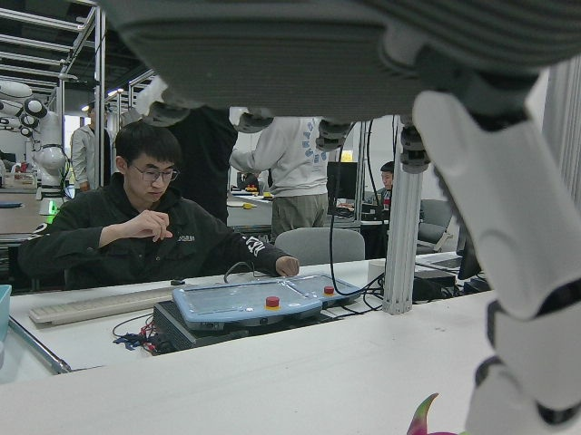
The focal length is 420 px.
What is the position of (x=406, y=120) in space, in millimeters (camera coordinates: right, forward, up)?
(39, 144, 33)

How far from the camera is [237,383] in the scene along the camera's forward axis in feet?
1.981

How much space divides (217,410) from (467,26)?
0.563 m

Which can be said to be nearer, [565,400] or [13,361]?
[565,400]

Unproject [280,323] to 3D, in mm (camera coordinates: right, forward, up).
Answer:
(-23, 875, -227)

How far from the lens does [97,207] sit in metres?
1.371

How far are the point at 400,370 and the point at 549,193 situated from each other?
664 mm

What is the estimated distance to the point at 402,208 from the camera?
883 millimetres

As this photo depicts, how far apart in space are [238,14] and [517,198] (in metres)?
0.056

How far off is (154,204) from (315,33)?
1.436 m

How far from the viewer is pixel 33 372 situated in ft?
2.466

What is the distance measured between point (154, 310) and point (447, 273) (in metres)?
0.914

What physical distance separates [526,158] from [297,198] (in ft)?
7.980

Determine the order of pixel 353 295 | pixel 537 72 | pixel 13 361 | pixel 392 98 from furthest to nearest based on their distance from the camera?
pixel 353 295
pixel 13 361
pixel 392 98
pixel 537 72

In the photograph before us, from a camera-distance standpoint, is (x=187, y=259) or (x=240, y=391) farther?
(x=187, y=259)

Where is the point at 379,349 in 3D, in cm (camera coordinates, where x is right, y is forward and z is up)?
(15.4, 74.3, -23.7)

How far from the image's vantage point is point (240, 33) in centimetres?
7.5

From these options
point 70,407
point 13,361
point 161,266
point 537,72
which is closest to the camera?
point 537,72

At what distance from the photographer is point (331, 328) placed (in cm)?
82.5

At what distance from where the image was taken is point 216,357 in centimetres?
67.9

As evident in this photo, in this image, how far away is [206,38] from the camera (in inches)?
3.00

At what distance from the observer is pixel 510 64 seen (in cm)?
6.6

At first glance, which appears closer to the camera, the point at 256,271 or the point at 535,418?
the point at 535,418
